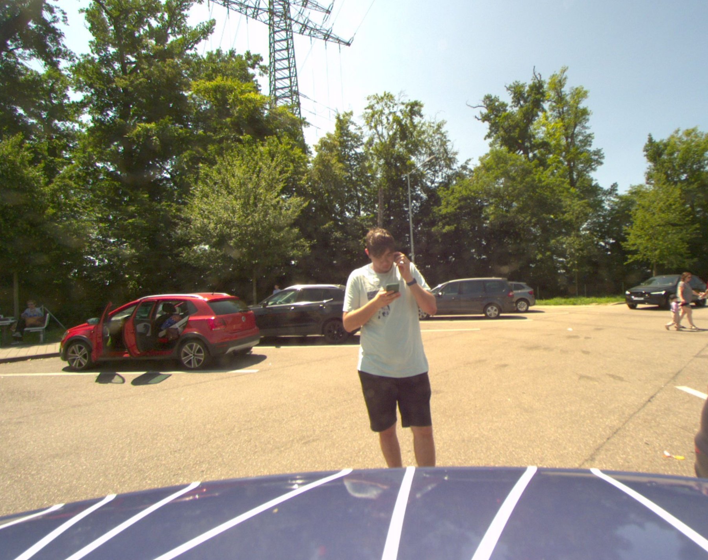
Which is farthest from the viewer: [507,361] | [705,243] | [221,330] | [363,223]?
[705,243]

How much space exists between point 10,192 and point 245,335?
12.1 meters

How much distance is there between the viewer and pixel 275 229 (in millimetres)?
17771

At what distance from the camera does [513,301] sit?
44.8 ft

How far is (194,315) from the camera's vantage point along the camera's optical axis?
7.56 metres

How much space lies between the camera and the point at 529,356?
24.1ft

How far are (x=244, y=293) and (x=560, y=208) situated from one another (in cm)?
2349

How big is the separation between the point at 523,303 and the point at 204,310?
45.4 feet

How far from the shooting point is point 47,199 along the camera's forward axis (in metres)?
14.5

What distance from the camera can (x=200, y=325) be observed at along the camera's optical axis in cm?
744

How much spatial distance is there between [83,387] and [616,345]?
11.3m

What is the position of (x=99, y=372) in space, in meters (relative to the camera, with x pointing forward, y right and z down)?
(8.56, -5.25, 1.96)

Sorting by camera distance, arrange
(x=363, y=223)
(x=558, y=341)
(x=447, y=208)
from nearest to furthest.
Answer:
(x=558, y=341) → (x=363, y=223) → (x=447, y=208)

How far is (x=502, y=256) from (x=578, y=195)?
1012 cm

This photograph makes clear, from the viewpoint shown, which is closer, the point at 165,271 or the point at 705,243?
the point at 165,271

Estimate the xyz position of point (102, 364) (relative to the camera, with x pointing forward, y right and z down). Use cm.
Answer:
(795, -481, 167)

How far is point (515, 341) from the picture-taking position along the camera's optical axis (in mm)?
9180

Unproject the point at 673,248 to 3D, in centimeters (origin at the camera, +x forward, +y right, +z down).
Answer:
(2255, 2315, -231)

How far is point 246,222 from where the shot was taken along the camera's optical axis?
52.7 feet

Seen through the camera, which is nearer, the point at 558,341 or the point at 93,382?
the point at 93,382

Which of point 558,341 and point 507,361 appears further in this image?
point 558,341

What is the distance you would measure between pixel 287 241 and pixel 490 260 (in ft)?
56.4

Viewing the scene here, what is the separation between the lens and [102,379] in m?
7.90
